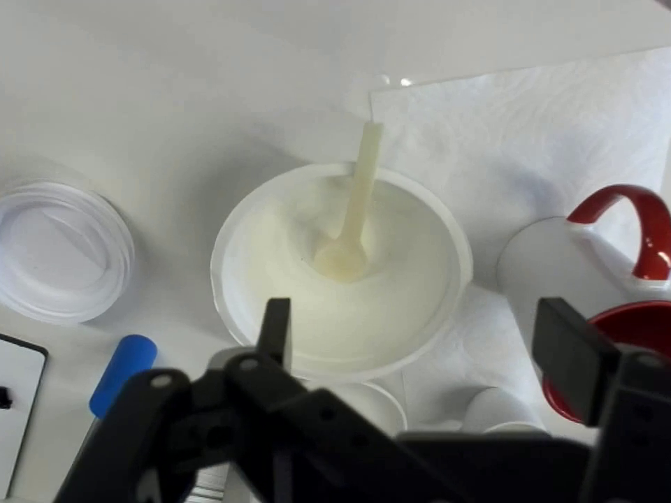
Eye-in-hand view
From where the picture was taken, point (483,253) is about 35.8 centimeters away.
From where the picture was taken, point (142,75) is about 29.2 centimeters away.
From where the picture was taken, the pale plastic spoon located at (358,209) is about 33.6 centimeters away.
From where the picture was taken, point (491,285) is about 37.2 centimeters away.
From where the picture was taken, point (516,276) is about 33.4 centimeters away.
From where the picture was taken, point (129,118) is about 30.4 centimeters away.
